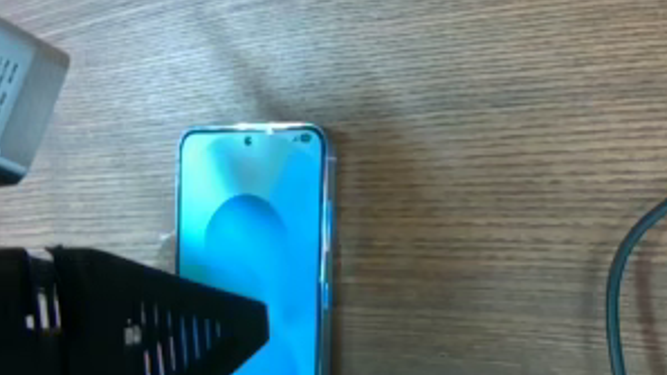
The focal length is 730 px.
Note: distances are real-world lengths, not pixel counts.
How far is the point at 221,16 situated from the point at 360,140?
0.082 metres

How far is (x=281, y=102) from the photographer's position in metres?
0.285

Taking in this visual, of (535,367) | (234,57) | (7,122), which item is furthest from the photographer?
(234,57)

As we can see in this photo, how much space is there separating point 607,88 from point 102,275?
15.7 centimetres

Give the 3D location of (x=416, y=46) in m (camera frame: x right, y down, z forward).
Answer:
(0.030, -0.049, 0.257)

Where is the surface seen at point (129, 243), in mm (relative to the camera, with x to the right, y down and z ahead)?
(-84, 24, 321)

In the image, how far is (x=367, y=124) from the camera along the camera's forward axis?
0.265 metres

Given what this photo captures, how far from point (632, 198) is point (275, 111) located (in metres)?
0.138

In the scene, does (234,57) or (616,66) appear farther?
(234,57)

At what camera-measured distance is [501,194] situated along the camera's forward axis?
0.779ft

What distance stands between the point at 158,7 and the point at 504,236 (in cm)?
17.7

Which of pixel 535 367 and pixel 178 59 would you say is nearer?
pixel 535 367

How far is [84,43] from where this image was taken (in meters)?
0.342

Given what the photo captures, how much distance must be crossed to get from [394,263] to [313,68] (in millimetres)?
80

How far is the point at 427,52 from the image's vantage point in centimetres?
25.5

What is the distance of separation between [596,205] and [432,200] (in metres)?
0.056

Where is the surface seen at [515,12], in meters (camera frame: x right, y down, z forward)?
(0.061, -0.058, 0.239)

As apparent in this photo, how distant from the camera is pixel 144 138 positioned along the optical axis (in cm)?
32.0

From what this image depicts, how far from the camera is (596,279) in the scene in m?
0.219

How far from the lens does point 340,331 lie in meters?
0.265

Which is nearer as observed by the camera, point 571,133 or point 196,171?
point 571,133

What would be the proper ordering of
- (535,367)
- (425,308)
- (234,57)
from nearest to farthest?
(535,367) < (425,308) < (234,57)

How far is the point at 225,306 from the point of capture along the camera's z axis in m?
0.241
